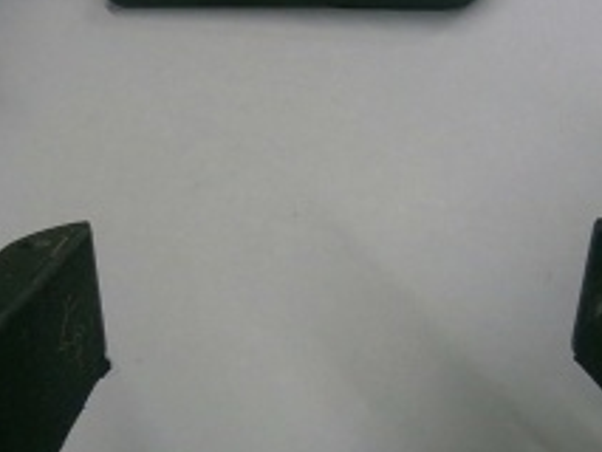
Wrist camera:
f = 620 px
Looking at pixel (592, 351) and pixel (512, 385), what sits nearer the lens is pixel (592, 351).
Comparing pixel (230, 159) with pixel (360, 258), the object at greater depth is pixel (230, 159).
The image puts pixel (134, 40) at a depth of 10.1 in.
The straight-line distance between pixel (360, 258) and pixel (267, 35) is 4.3 in.
